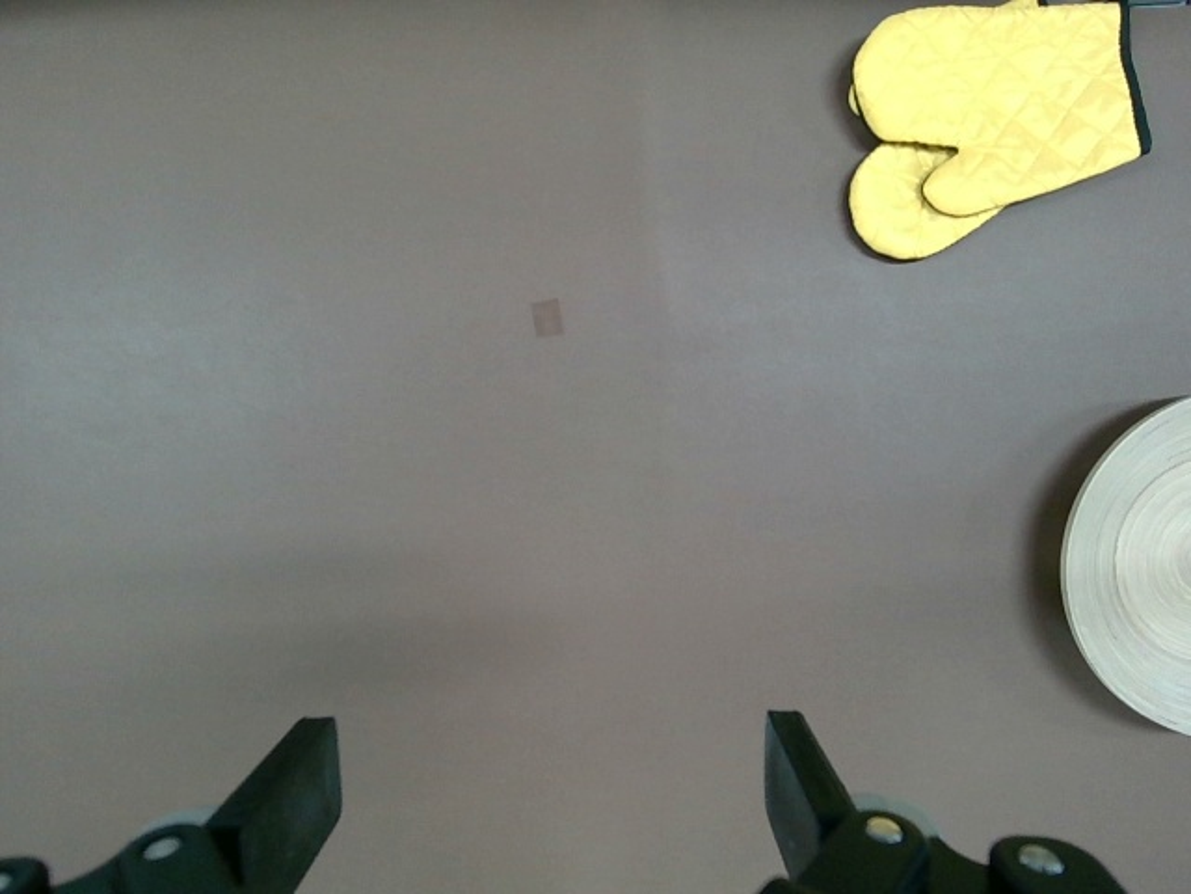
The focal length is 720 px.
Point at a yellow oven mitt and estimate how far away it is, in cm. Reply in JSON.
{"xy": [987, 121], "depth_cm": 58.0}
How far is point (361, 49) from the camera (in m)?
0.597
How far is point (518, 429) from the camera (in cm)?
61.5
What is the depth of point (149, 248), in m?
0.603
